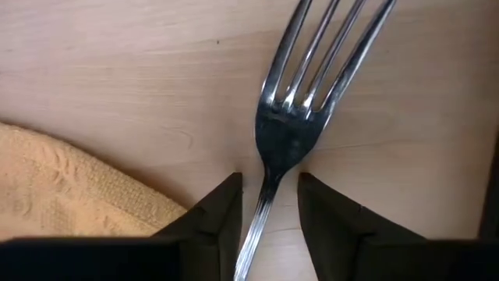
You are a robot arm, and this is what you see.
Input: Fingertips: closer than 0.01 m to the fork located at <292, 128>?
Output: no
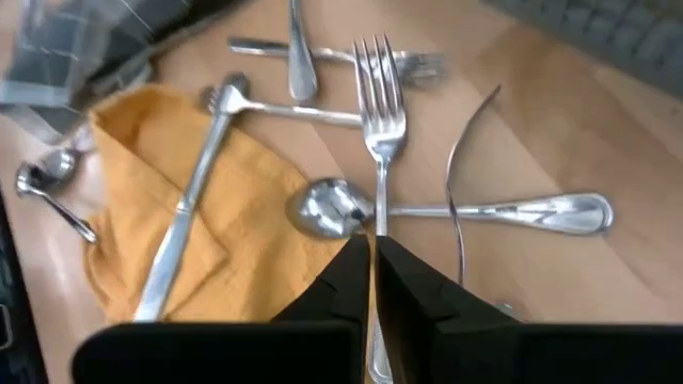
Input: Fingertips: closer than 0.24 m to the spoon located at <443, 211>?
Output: yes
